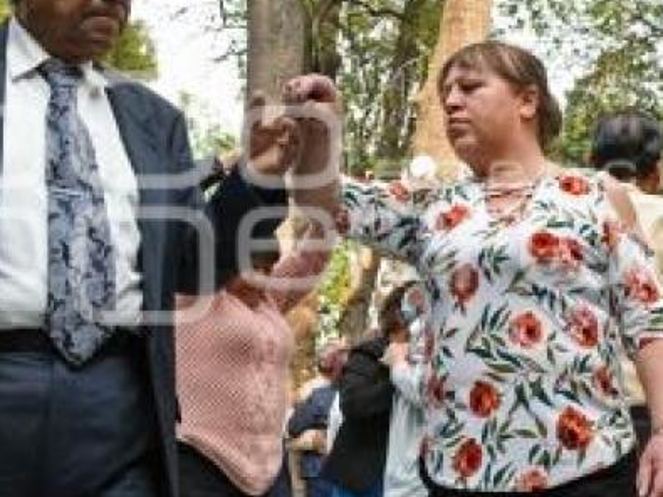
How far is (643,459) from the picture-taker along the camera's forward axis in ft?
14.3

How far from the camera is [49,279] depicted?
362cm

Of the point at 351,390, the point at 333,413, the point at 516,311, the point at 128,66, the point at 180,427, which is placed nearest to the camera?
the point at 516,311

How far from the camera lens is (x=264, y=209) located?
13.5ft

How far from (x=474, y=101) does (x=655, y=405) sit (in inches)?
32.2

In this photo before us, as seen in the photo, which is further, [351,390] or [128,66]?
[128,66]

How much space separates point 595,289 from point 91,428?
1316mm

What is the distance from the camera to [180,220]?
3967 millimetres

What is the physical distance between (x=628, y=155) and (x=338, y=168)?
158 cm

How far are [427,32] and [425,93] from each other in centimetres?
1195

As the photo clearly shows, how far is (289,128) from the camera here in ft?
13.5

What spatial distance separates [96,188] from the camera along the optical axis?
3772mm

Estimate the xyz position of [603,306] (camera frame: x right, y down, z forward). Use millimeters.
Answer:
(599, 128, 4449)

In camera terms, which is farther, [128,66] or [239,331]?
[128,66]

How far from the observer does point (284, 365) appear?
688 centimetres

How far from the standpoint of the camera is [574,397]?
4.32m

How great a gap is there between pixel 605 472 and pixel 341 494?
5.02 metres

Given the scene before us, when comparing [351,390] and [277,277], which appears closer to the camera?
[277,277]

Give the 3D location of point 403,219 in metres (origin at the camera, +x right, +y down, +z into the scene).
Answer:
(0.16, -0.07, 4.62)

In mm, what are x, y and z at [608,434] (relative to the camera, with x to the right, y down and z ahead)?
(592, 397, 4327)

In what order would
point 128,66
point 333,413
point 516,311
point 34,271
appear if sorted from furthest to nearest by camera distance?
point 128,66
point 333,413
point 516,311
point 34,271

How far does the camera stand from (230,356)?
21.5ft

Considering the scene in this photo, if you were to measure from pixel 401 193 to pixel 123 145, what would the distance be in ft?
3.11
